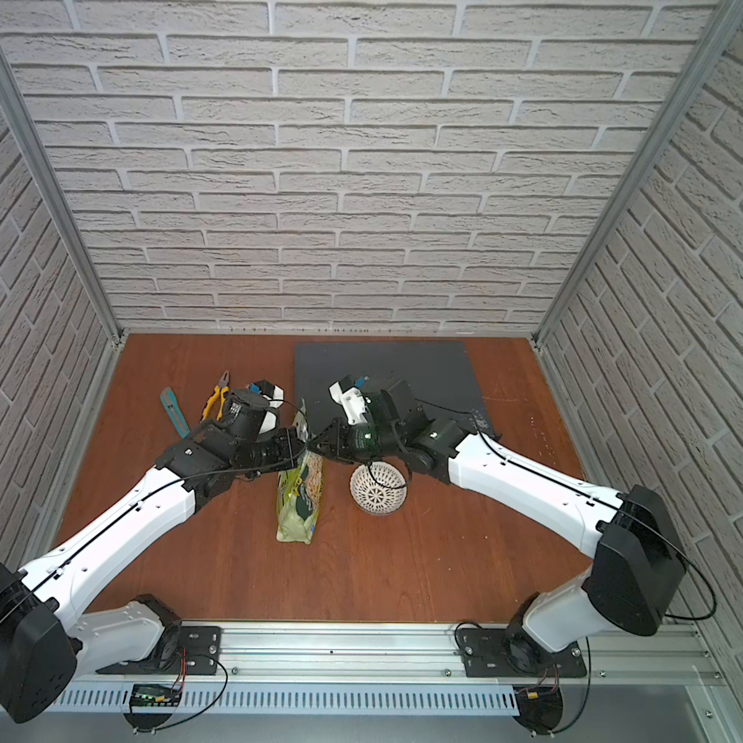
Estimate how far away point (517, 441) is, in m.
1.016
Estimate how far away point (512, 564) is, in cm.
85.7
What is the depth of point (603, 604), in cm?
47.2
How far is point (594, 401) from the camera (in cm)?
105.1
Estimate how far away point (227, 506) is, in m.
0.922
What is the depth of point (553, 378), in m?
1.207
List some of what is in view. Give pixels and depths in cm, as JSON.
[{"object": "teal utility knife", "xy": [173, 405], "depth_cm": 106.5}]
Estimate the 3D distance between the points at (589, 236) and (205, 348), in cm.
96.8
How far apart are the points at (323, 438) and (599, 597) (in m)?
0.426
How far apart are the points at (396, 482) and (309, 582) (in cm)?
25.8
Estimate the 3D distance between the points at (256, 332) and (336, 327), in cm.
22.8
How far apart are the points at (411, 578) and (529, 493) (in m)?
0.429
